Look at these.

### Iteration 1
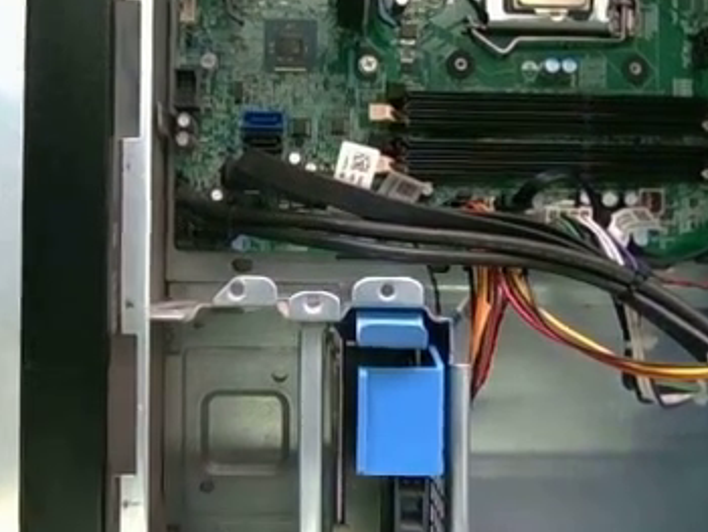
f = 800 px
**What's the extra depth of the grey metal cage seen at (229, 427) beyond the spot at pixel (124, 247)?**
Measured from the camera, the grey metal cage seen at (229, 427) sits behind the spot at pixel (124, 247) by 162 millimetres.

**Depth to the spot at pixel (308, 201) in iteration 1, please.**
Seen from the camera, the spot at pixel (308, 201) in iteration 1 lies at a depth of 271 millimetres.


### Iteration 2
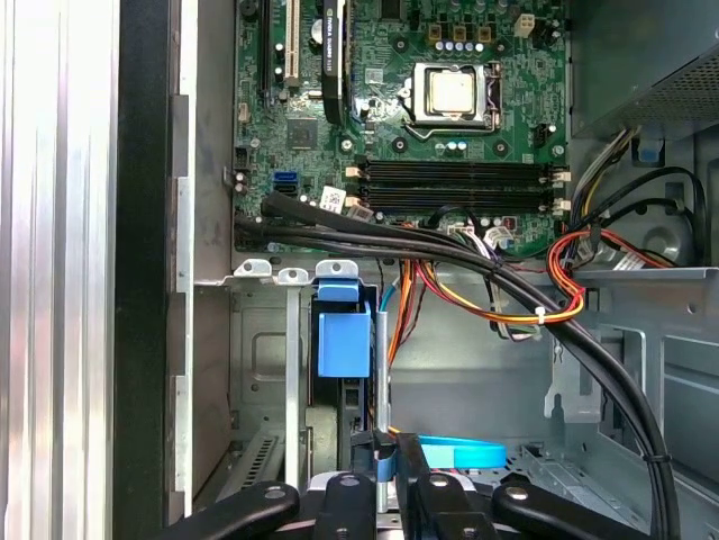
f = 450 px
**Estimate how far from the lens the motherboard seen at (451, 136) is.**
Judging by eye, the motherboard seen at (451, 136) is 328 millimetres from the camera.

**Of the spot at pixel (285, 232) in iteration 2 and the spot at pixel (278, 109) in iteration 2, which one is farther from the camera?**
Checking the spot at pixel (278, 109) in iteration 2 against the spot at pixel (285, 232) in iteration 2, the farther from the camera turns out to be the spot at pixel (278, 109) in iteration 2.

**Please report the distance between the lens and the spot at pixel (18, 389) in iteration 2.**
Judging by eye, the spot at pixel (18, 389) in iteration 2 is 328 millimetres from the camera.

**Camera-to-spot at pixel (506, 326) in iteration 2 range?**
Judging by eye, the spot at pixel (506, 326) in iteration 2 is 285 millimetres from the camera.

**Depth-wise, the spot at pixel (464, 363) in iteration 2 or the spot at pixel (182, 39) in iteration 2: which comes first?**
Between the spot at pixel (464, 363) in iteration 2 and the spot at pixel (182, 39) in iteration 2, the one more in the foreground is the spot at pixel (182, 39) in iteration 2.

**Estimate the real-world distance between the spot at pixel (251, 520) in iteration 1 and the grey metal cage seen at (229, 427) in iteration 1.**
A string stretched from the spot at pixel (251, 520) in iteration 1 to the grey metal cage seen at (229, 427) in iteration 1 would measure 41 millimetres.

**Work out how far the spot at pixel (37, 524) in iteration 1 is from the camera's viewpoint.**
The depth at the spot at pixel (37, 524) in iteration 1 is 171 millimetres.

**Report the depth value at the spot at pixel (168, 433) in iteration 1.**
The range from the camera to the spot at pixel (168, 433) in iteration 1 is 339 millimetres.

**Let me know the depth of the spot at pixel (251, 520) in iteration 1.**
Along the camera's viewing axis, the spot at pixel (251, 520) in iteration 1 is 341 millimetres out.

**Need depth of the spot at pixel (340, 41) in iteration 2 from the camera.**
The estimated depth of the spot at pixel (340, 41) in iteration 2 from the camera is 257 millimetres.

